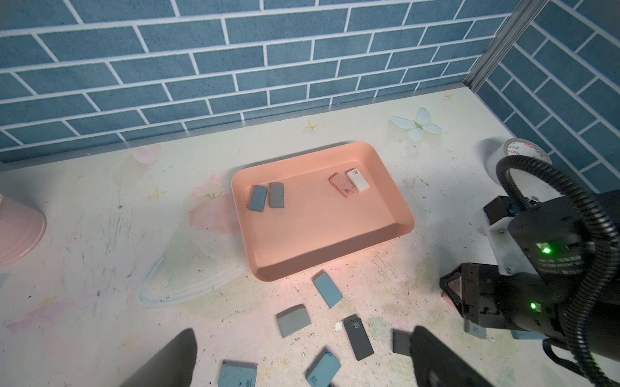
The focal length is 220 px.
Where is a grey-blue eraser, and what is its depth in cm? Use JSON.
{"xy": [259, 191], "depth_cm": 39.1}
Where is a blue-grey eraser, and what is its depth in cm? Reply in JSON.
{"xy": [321, 374], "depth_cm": 28.3}
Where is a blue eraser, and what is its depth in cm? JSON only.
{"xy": [332, 296], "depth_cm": 32.5}
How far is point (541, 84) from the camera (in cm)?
49.4
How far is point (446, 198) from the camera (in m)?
0.42
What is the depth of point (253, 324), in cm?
30.9
